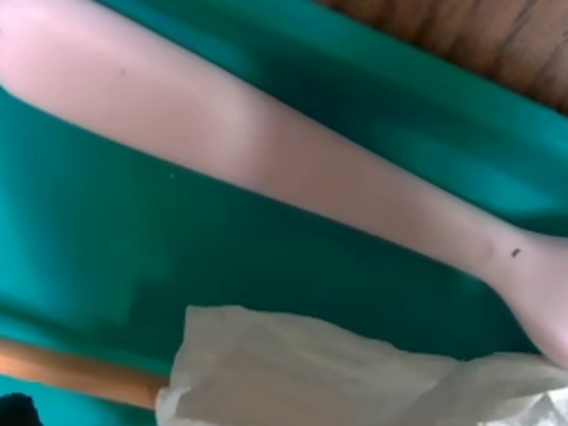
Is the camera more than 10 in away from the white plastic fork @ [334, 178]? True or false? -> false
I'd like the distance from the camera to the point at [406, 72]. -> Close to 9.2 cm.
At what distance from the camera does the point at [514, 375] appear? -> Depth: 11.0 cm.
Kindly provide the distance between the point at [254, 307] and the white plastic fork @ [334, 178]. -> About 3.9 cm.
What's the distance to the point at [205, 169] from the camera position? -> That's 11.1 cm.
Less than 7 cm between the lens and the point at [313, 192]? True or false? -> false
